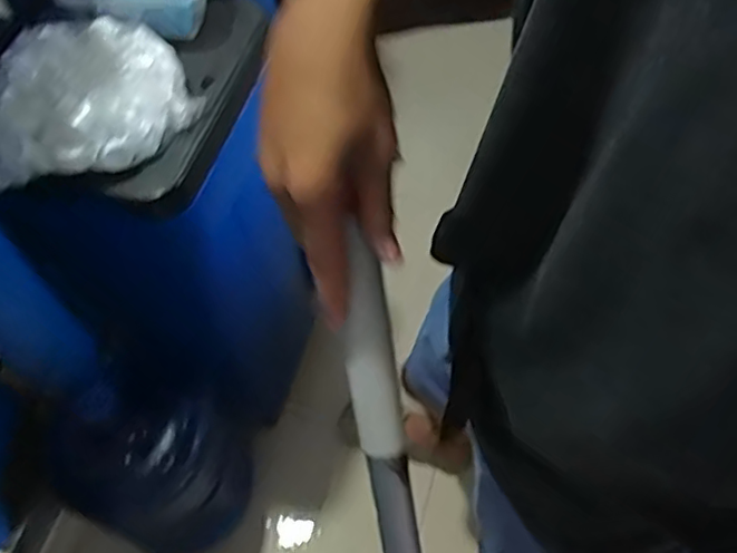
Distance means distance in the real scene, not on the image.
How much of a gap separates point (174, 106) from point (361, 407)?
1.483 ft

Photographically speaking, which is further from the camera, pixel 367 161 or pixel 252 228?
pixel 252 228

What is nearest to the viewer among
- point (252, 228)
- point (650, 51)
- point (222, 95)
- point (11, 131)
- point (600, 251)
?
point (650, 51)

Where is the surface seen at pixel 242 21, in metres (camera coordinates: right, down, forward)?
(-0.151, -0.306, 0.810)

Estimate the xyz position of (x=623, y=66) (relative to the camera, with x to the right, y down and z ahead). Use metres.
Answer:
(0.095, -0.078, 0.257)

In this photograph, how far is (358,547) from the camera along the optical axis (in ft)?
4.157

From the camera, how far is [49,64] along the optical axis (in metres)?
0.698

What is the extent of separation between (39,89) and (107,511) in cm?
54.9

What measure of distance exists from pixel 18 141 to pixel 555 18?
1.851 ft

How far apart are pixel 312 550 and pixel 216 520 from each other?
20.8cm

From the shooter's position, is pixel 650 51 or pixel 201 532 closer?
pixel 650 51

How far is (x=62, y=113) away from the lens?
646 mm

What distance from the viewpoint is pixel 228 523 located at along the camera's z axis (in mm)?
1202

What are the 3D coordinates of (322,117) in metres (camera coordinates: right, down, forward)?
(-0.021, -0.074, 0.317)

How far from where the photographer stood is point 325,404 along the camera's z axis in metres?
1.527

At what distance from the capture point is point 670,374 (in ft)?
0.930

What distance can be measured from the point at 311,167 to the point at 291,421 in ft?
3.989

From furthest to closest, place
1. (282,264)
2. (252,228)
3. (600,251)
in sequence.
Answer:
1. (282,264)
2. (252,228)
3. (600,251)

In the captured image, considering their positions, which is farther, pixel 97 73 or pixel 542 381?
pixel 97 73

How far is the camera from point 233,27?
810 mm

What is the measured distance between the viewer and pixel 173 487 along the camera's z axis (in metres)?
0.978

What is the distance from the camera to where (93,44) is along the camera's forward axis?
2.315 ft

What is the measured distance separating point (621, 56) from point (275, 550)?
3.906 feet
